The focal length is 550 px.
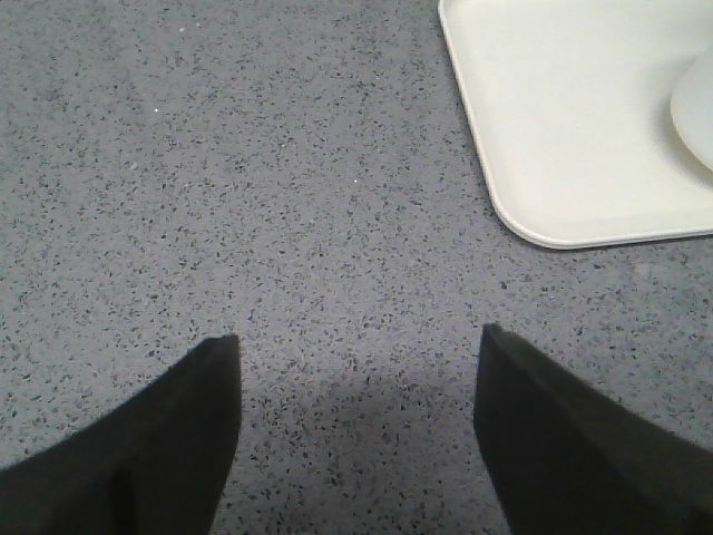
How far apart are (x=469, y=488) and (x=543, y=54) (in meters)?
0.270

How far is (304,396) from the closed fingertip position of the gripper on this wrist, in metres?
0.141

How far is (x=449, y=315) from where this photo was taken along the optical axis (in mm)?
271

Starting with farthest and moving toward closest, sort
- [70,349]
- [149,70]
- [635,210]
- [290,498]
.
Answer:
[149,70] → [635,210] → [70,349] → [290,498]

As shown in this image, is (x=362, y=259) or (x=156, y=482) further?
(x=362, y=259)

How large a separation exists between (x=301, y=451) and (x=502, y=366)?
163 mm

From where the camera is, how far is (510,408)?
0.316ft

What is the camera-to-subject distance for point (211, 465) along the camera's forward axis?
9.7cm

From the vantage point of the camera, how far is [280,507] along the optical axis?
0.748ft

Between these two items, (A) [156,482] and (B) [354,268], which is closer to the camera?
(A) [156,482]

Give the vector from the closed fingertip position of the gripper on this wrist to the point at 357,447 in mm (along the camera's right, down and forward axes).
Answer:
(0, 55, 124)

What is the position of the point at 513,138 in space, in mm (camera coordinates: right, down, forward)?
(91, -63, 325)

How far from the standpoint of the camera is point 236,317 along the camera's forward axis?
269 mm

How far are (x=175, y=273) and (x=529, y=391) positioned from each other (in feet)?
0.746

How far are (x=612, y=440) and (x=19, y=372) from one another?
0.870 feet

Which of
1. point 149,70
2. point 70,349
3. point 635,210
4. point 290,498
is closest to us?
point 290,498

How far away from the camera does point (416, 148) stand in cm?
32.2

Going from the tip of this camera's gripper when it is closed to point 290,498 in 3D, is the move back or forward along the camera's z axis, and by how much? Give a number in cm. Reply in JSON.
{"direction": "forward", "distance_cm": 11.3}

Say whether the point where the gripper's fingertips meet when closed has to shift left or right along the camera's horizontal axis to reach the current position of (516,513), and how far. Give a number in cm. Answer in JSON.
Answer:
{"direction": "right", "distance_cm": 2.8}

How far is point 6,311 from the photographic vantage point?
0.270 metres

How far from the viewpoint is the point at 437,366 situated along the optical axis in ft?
0.847

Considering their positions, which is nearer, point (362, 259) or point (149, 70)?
point (362, 259)

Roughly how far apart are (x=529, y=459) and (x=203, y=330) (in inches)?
8.05

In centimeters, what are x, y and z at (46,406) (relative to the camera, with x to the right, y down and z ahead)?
(-13.9, 7.2, 24.8)

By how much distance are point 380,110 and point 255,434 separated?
19.9cm

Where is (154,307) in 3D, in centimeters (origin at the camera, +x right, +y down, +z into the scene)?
(-10.0, 3.0, 27.2)

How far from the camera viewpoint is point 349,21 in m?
0.377
